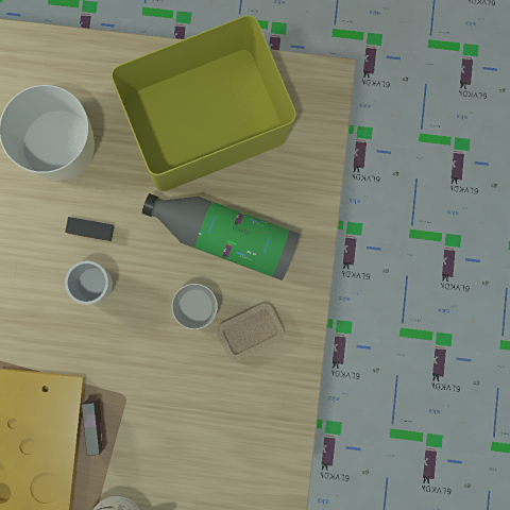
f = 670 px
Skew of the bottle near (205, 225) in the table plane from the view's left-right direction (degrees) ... 20°
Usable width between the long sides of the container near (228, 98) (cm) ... 14.9 cm
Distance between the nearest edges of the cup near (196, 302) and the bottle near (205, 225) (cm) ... 4.4 cm
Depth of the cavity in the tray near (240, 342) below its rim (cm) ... 0.8 cm
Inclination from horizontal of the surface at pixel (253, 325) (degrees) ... 0°
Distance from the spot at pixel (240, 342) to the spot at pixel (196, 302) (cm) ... 8.3 cm
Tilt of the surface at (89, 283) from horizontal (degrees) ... 0°
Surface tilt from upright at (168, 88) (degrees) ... 90°
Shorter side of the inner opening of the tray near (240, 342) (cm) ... 3.9 cm
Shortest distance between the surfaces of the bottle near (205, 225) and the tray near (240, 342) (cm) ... 3.8 cm
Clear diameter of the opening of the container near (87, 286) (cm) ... 5.0 cm
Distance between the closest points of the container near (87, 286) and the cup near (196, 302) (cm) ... 8.6 cm
